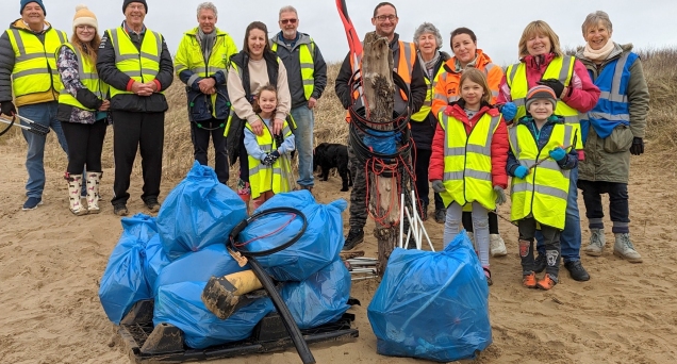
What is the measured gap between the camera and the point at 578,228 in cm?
505

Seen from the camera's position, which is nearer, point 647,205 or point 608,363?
point 608,363

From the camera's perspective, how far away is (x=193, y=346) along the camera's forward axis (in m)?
3.51

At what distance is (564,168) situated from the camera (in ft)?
15.6

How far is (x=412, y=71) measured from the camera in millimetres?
5374

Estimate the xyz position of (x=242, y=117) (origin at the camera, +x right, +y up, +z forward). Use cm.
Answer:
(-91, 61, 572)

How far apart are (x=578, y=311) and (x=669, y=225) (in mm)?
2963

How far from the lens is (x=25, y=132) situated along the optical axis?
268 inches

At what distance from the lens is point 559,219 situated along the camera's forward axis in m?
4.75

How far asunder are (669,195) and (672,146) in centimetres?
247

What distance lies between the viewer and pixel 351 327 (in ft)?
13.3

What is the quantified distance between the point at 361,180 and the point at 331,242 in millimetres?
1771

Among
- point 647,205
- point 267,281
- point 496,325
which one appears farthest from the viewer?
point 647,205

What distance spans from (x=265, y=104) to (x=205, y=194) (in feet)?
6.55

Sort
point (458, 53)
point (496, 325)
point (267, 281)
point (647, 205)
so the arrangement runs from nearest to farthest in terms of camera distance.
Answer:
point (267, 281), point (496, 325), point (458, 53), point (647, 205)

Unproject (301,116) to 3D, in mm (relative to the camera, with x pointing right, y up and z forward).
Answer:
(-393, 700, 6507)

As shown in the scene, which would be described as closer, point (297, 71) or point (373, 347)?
point (373, 347)

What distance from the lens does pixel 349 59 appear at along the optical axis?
5.49m

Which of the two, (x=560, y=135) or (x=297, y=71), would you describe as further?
(x=297, y=71)

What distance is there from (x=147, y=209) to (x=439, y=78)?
3521 millimetres

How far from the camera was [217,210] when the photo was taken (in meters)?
3.79

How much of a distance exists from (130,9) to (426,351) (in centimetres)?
464

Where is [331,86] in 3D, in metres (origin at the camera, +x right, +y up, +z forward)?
(-0.16, 2.27, 14.47)
